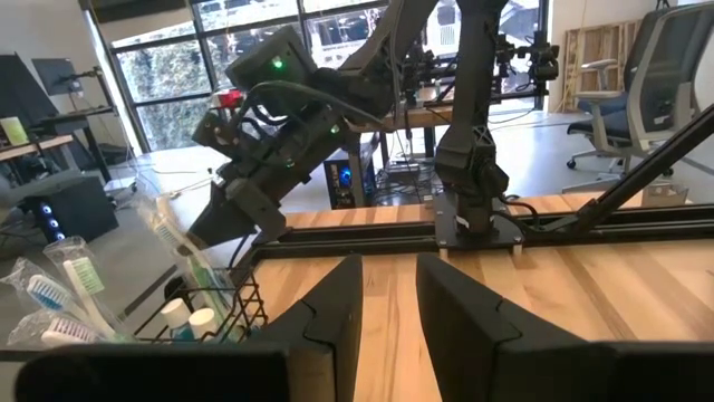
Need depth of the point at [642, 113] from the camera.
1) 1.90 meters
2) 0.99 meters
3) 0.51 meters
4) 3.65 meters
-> 1
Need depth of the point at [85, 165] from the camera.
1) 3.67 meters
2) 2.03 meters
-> 1
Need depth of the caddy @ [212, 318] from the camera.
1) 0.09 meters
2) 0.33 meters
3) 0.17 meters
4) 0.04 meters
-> 2
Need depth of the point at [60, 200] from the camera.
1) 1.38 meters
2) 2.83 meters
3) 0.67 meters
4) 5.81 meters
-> 2
